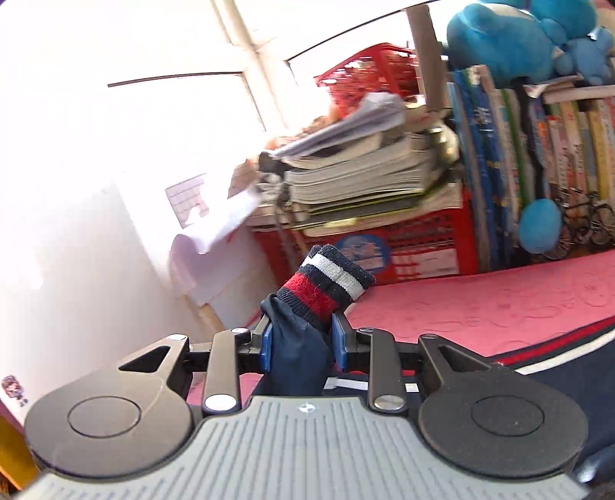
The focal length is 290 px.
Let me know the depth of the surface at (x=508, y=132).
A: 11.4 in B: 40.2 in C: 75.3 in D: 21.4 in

A: 11.4 in

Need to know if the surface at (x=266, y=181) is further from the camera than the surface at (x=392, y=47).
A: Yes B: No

A: Yes

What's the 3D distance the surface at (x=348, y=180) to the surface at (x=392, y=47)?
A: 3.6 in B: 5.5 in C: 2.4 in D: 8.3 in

D: 8.3 in

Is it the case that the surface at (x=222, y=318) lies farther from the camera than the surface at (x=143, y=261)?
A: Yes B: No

A: Yes

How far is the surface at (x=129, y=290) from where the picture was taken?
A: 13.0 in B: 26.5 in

A: 13.0 in

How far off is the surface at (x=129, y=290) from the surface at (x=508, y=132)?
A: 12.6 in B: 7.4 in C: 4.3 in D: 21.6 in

D: 21.6 in

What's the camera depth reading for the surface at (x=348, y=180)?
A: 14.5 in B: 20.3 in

A: 14.5 in

